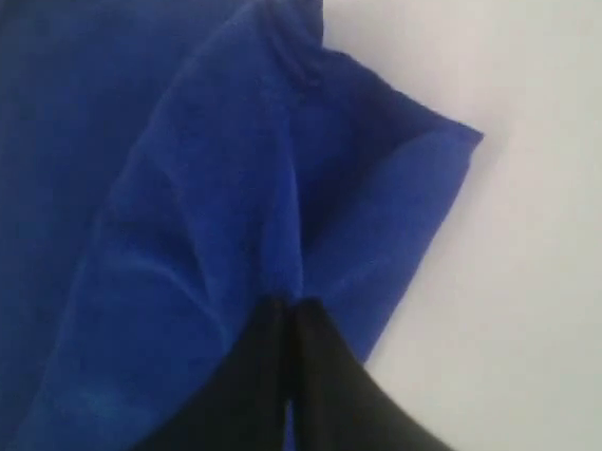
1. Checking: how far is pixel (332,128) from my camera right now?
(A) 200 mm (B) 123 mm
A
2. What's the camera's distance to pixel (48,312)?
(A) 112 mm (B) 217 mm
B
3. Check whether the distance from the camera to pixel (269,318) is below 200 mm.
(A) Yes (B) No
A
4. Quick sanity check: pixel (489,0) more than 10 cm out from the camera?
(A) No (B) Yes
B
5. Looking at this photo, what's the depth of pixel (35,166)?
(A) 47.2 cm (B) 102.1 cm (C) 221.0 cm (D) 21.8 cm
D
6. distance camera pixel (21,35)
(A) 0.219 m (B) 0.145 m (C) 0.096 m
A
